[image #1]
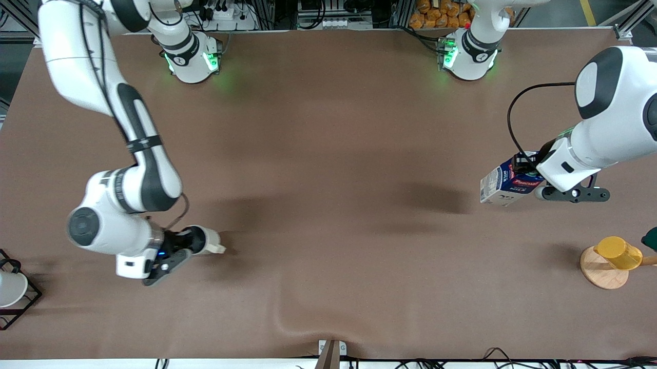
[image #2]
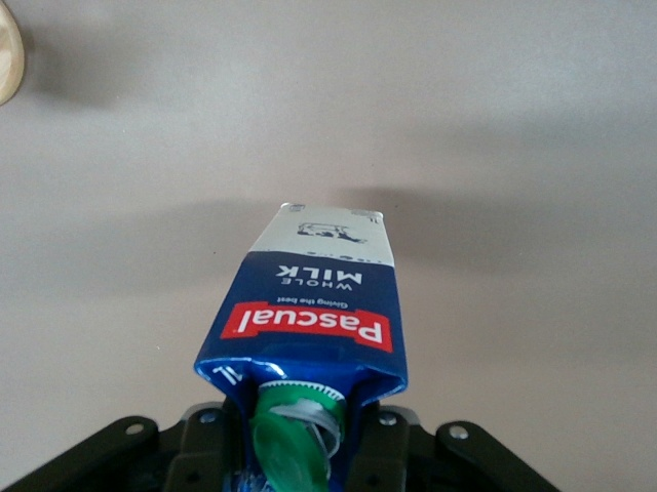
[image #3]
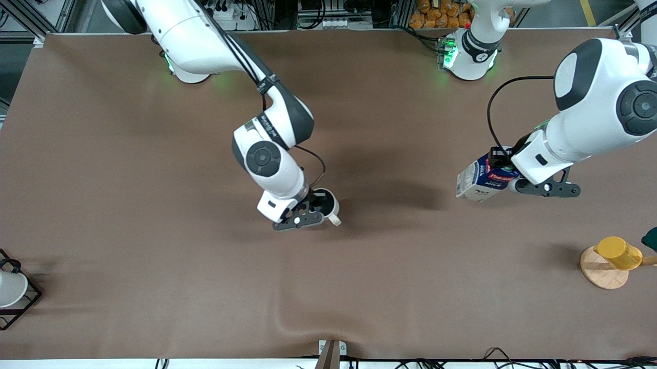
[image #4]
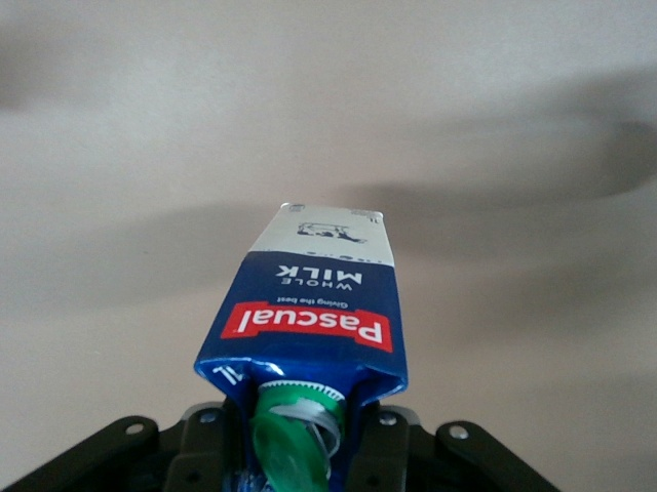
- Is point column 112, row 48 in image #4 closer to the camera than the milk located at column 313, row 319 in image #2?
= No.
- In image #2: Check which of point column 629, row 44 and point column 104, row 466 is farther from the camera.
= point column 629, row 44
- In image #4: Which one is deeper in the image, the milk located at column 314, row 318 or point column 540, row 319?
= point column 540, row 319
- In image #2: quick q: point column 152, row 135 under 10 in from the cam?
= No.
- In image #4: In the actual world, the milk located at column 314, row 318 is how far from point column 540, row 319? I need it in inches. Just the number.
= 18.6
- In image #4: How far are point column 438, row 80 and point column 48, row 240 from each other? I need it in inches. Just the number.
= 18.4
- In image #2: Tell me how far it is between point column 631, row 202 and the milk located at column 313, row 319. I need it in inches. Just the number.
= 18.2
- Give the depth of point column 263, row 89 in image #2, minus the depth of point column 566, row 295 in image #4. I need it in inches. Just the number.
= -3.7
